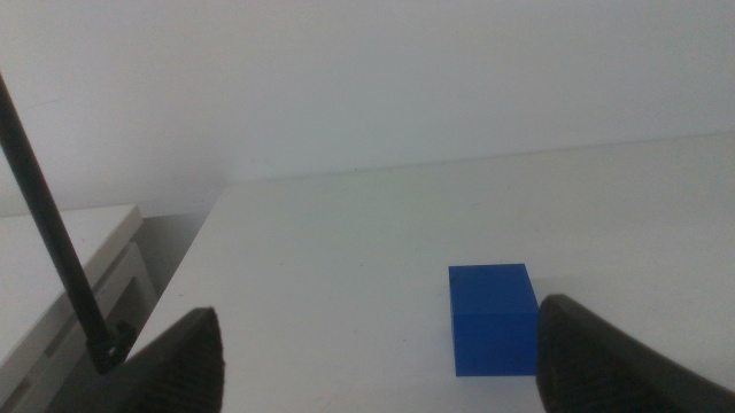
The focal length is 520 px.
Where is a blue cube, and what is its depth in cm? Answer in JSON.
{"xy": [494, 319], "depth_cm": 30.5}
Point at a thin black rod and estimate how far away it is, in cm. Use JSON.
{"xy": [52, 230], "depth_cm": 42.2}
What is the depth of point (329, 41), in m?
0.581
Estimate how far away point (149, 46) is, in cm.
58.6
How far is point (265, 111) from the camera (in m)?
0.620
